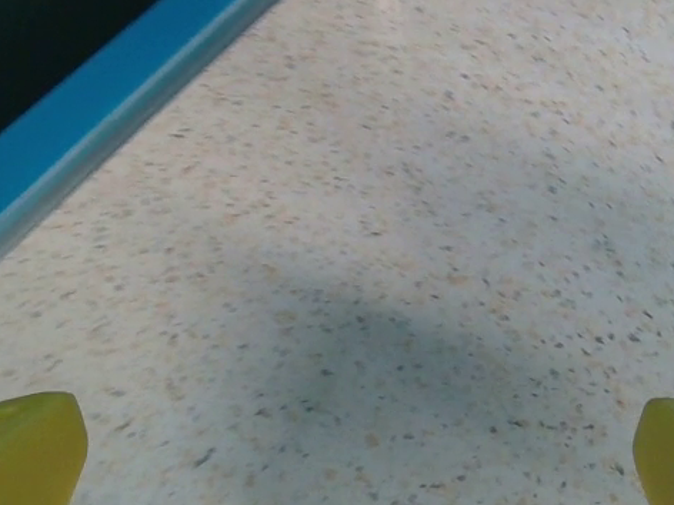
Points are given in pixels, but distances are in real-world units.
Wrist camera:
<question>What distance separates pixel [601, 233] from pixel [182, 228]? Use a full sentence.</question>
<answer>A straight line from pixel [601, 233] to pixel [182, 228] would be 6.9 inches long.</answer>
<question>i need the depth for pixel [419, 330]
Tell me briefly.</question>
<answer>Measured from the camera, pixel [419, 330] is 8.2 inches away.</answer>
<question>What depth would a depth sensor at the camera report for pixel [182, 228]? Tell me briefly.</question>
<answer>The range from the camera to pixel [182, 228] is 9.6 inches.</answer>
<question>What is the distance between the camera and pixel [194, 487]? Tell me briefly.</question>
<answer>The camera is separated from pixel [194, 487] by 7.4 inches.</answer>
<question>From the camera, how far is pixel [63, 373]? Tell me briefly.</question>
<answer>Pixel [63, 373] has a depth from the camera of 8.4 inches.</answer>
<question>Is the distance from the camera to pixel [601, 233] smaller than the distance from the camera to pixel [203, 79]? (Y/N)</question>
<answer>Y</answer>
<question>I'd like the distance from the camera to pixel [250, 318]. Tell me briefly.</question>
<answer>Pixel [250, 318] lies at roughly 8.6 inches from the camera.</answer>
